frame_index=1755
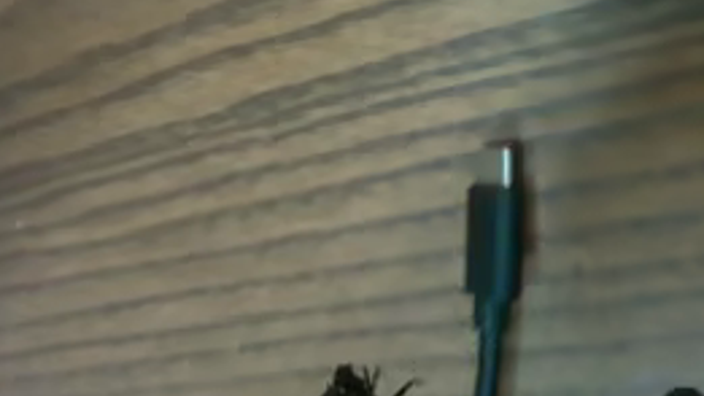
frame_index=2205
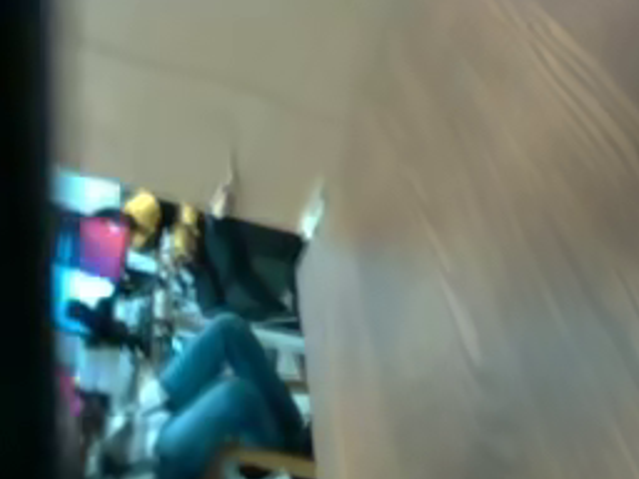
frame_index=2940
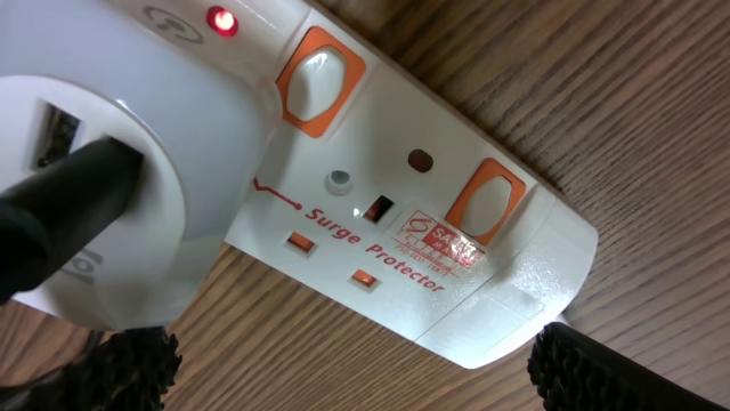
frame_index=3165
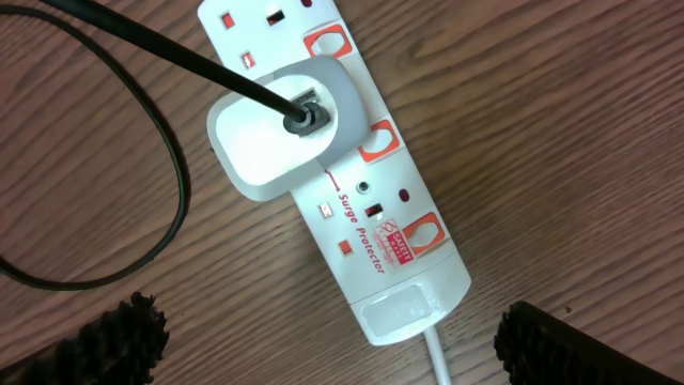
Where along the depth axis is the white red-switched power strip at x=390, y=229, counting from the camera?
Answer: Roughly 0.178 m.
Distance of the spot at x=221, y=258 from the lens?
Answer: Depth: 0.216 m.
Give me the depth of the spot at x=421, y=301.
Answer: It's roughly 0.181 m from the lens.
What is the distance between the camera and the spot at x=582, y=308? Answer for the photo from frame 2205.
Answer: That's 0.382 m.
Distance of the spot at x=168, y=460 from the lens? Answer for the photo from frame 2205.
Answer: I'd estimate 2.149 m.
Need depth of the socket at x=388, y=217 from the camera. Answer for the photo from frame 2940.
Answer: I'd say 0.098 m.
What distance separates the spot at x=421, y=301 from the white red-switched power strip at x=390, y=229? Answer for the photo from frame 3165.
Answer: ~0.042 m
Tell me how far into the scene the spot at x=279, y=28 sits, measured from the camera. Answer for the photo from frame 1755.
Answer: About 0.178 m from the camera.
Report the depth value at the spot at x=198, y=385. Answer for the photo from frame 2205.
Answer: That's 2.300 m.
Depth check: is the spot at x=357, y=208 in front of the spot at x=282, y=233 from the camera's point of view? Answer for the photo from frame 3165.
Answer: Yes.
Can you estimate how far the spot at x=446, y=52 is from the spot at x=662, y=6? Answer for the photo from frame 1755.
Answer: That's roughly 0.041 m.
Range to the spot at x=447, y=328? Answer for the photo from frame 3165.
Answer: The camera is 0.210 m from the spot at x=447, y=328.
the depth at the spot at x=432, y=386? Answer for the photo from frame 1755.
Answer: The depth is 0.177 m.
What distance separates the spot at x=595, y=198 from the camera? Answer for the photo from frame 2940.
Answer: Its depth is about 0.125 m.
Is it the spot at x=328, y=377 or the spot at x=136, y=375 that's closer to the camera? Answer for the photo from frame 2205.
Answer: The spot at x=328, y=377 is in front.
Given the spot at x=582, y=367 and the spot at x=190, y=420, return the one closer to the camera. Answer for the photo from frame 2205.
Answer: The spot at x=582, y=367 is the nearer one.
